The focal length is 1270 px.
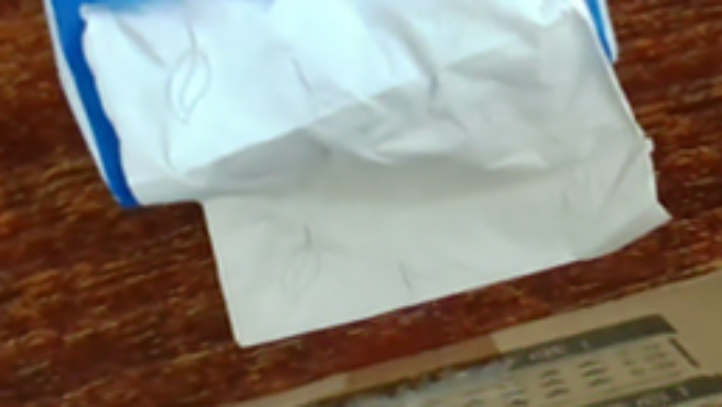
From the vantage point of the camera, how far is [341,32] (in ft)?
1.099

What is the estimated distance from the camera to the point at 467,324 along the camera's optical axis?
393 millimetres

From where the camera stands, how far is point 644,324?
344 millimetres

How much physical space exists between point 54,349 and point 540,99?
16.8 cm

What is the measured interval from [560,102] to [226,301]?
4.82 inches

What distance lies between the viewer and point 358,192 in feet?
1.233

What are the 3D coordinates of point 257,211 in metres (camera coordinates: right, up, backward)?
(-0.031, -0.003, -0.389)

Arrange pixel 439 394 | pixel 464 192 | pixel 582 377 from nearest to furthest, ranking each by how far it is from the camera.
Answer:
1. pixel 582 377
2. pixel 439 394
3. pixel 464 192

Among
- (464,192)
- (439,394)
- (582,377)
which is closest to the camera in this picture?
(582,377)

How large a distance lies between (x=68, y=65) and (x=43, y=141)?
53 mm

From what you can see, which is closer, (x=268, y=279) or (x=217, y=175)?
(x=217, y=175)

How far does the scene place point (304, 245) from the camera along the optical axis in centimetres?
39.0

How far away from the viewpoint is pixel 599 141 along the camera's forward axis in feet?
1.180

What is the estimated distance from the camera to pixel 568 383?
12.04 inches

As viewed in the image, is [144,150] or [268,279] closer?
[144,150]

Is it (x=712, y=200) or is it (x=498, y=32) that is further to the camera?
(x=712, y=200)

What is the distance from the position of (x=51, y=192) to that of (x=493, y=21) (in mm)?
149

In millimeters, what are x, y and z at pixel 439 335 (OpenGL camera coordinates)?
(24, -41, -394)

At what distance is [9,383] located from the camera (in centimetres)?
39.9

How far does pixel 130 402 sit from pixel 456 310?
0.104 metres

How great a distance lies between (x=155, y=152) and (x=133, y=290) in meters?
0.066

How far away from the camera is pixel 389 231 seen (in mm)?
388

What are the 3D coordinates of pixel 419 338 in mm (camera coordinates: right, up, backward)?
(18, -42, -394)
